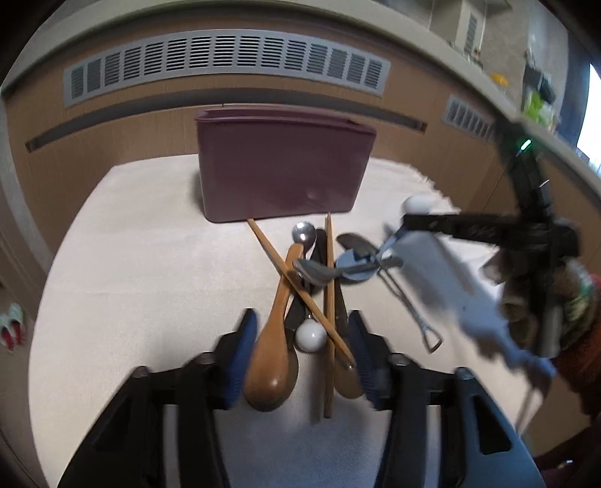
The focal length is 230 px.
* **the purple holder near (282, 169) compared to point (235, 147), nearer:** point (235, 147)
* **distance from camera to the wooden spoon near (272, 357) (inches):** 5
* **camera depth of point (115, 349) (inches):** 5
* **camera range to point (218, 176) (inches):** 7
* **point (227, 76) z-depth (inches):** 10
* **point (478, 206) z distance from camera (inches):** 26
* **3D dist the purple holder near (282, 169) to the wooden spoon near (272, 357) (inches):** 6
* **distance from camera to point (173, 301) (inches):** 6
